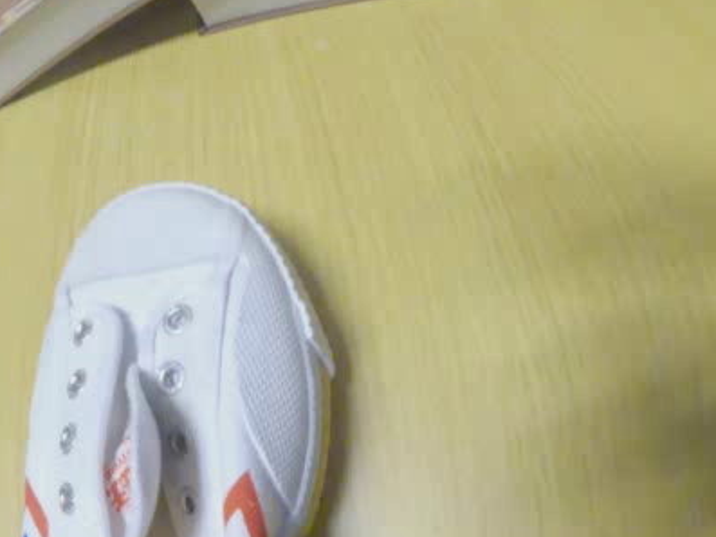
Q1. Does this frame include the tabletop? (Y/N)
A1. Y.

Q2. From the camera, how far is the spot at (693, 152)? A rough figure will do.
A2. Roughly 215 millimetres.

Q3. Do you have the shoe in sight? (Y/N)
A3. Y.

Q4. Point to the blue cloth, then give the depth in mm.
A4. I don't see a blue cloth.

